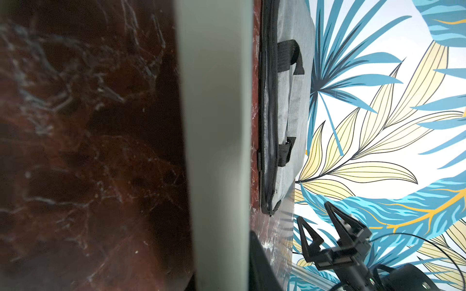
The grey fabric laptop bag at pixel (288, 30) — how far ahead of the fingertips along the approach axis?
9.7 inches.
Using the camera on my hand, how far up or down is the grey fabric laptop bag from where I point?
Up: 4.8 inches.
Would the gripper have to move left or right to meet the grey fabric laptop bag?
Right.
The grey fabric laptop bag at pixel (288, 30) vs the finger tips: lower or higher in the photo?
Higher.
